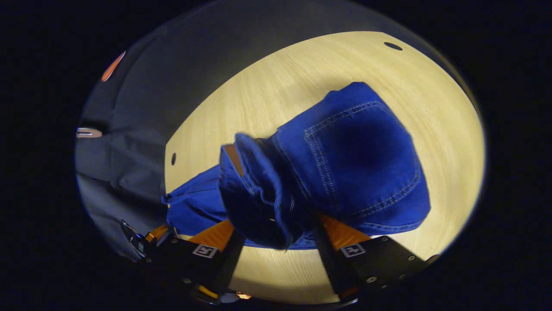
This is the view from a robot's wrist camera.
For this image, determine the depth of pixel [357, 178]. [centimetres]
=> 12.1
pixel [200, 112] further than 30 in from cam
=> No.
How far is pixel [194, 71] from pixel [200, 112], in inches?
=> 7.1
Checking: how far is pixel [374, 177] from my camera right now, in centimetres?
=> 11.8
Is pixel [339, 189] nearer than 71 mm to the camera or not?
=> No.
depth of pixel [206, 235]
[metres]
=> 0.086
